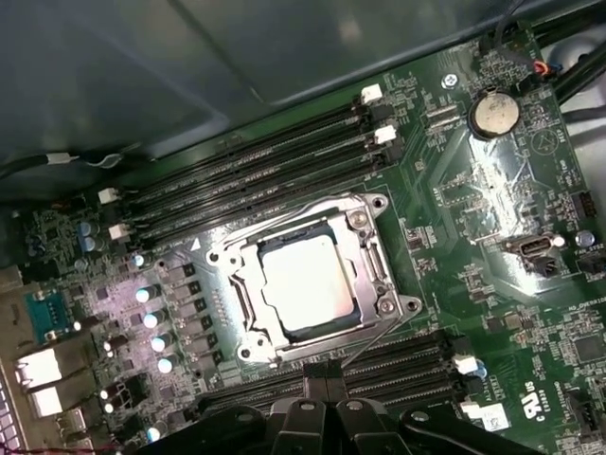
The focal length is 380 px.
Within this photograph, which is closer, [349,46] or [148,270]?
[349,46]

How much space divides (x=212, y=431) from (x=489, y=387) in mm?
152

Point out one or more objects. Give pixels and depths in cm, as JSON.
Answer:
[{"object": "motherboard", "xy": [492, 213], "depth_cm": 18.6}, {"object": "cpu", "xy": [308, 281], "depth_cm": 19.3}]

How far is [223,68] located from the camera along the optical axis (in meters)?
0.143

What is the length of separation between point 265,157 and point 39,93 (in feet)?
0.340

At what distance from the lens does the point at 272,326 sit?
0.199 metres

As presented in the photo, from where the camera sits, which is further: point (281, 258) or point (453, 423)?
point (281, 258)

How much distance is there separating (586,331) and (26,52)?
248 mm

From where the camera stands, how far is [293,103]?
19.7 centimetres

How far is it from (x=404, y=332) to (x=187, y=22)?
16.6 centimetres

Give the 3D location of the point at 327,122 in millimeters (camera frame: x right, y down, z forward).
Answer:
(13, -56, 193)

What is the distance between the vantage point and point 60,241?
8.86 inches

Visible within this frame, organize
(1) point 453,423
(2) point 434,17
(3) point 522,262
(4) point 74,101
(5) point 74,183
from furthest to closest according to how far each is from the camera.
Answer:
(5) point 74,183 > (3) point 522,262 > (2) point 434,17 > (4) point 74,101 > (1) point 453,423

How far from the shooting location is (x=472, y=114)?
0.601ft

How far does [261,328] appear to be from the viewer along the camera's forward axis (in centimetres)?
20.4

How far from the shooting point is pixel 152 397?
219 mm

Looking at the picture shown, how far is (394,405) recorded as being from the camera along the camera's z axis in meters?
0.192

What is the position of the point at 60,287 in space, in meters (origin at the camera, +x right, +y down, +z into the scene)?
(-0.146, 0.034, 0.226)
